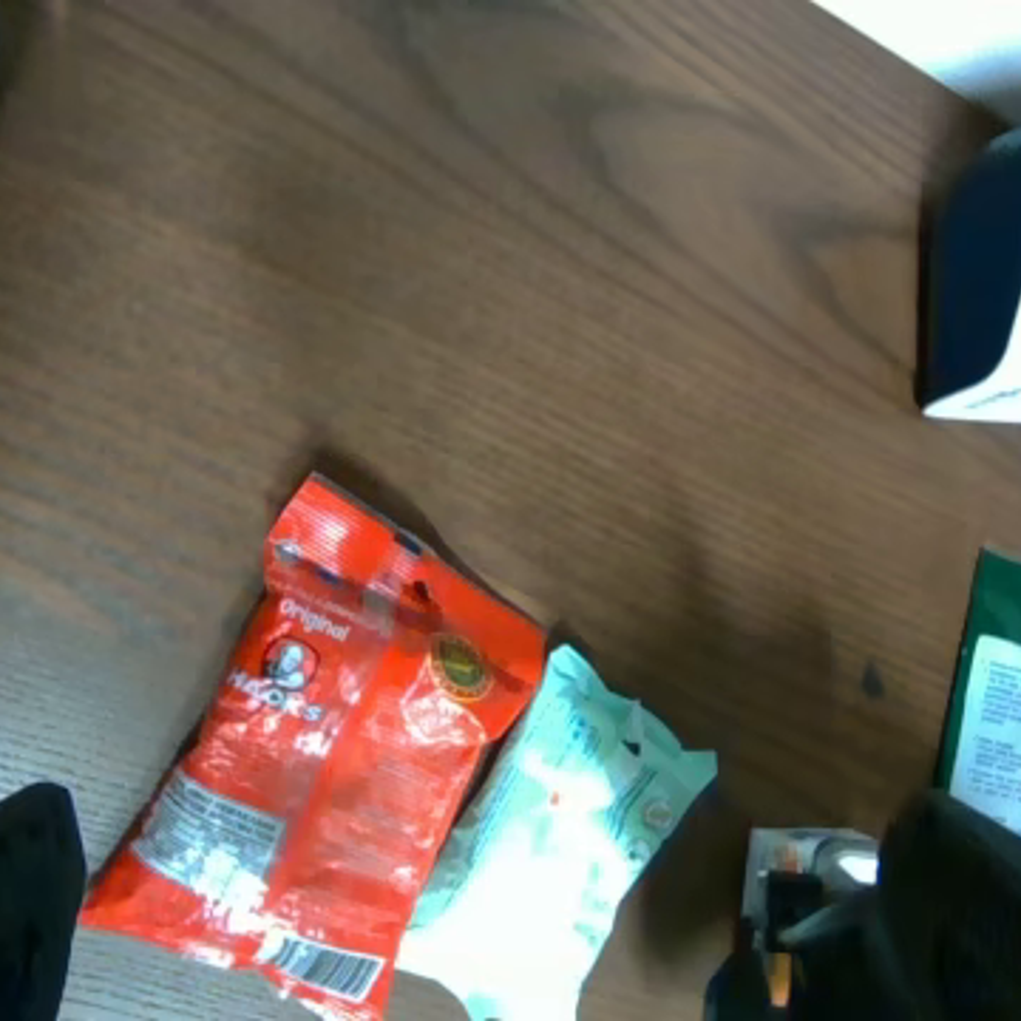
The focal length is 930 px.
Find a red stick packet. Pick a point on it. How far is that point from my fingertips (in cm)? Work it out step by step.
Where the fingertips would meet: pixel (464, 838), depth ≈ 9.5 cm
Red stick packet: pixel (270, 874), depth ≈ 29.7 cm
Ahead = object depth - fingertip depth = 29.7 - 9.5 = 20.2 cm
Right of the fingertips ≈ -6.5 cm
Down from the fingertips ≈ 8.3 cm
Total distance = sqrt(ahead^2 + right^2 + down^2) = sqrt(20.2^2 + (-6.5)^2 + 8.3^2) = 22.8 cm
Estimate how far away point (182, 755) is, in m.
0.30
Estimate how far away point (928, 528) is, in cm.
42.3
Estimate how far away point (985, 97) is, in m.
0.43
